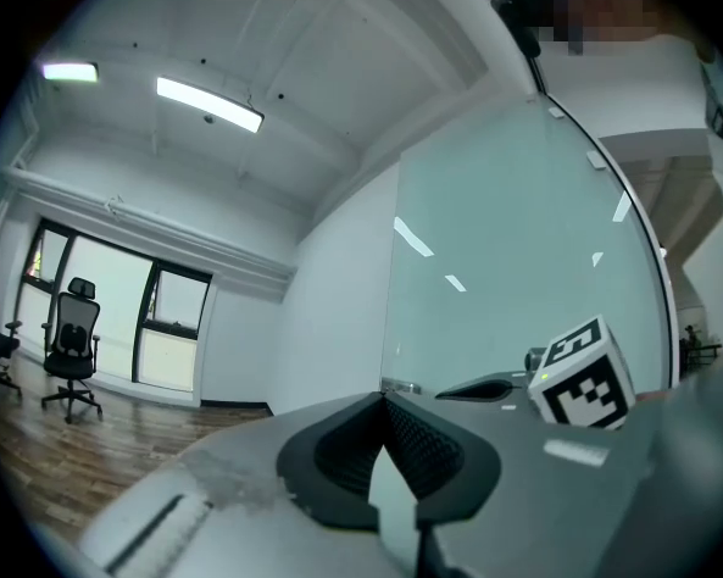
Compared with the spot at x=329, y=232, is the spot at x=421, y=374 closer to the camera? True or false? -> true
Tell me how far it is between the spot at x=450, y=224 and the spot at x=211, y=292. Give it in centimeters. Number only. -> 272.0
What's the camera depth reading for the spot at x=479, y=168, in centimeters? Number only. -> 59.0
For the log: distance between the spot at x=534, y=215 and the spot at x=329, y=232, in centimeters? Number only. -> 167.4
Need depth of the spot at x=211, y=292 from the camera. Give it in centimeters. Number only. -> 207.2
Would you say the spot at x=534, y=215 or the spot at x=450, y=224 is farther from the camera? -> spot at x=450, y=224
How far away from the viewer does the spot at x=288, y=327 sit, in centimeters? Number only. -> 205.4
Straight-line distance, the spot at x=479, y=168 to the spot at x=288, y=327, in centimeters? Number only. -> 218.4
